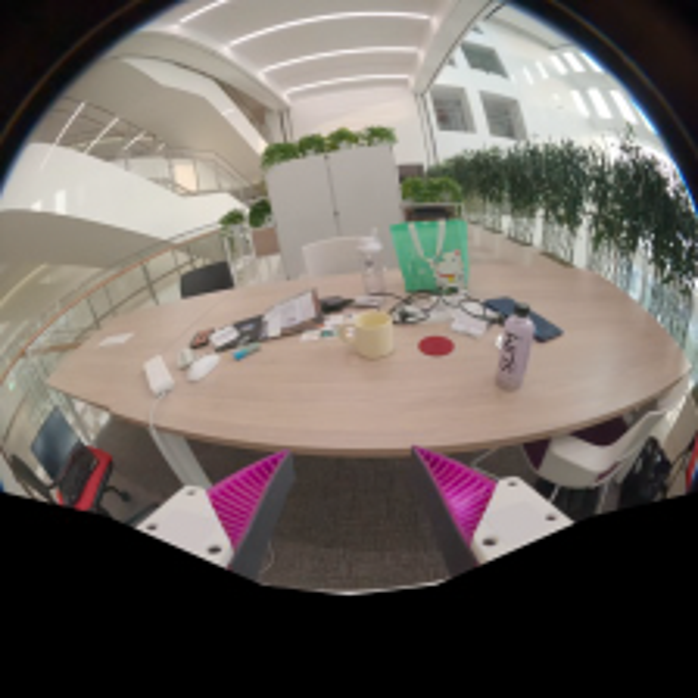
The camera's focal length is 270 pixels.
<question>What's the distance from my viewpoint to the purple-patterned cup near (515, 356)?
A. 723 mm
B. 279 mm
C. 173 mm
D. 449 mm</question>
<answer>D. 449 mm</answer>
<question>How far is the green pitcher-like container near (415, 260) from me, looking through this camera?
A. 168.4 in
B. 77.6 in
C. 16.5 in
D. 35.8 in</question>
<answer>D. 35.8 in</answer>
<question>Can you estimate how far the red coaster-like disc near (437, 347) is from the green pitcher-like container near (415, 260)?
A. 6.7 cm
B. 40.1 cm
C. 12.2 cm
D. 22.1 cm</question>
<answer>B. 40.1 cm</answer>
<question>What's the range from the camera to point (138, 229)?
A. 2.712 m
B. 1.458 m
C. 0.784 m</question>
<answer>A. 2.712 m</answer>
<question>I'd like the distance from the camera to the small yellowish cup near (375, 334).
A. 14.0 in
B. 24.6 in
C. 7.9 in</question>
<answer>B. 24.6 in</answer>
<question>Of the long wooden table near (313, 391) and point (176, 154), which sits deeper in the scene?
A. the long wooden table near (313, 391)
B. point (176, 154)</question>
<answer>B. point (176, 154)</answer>
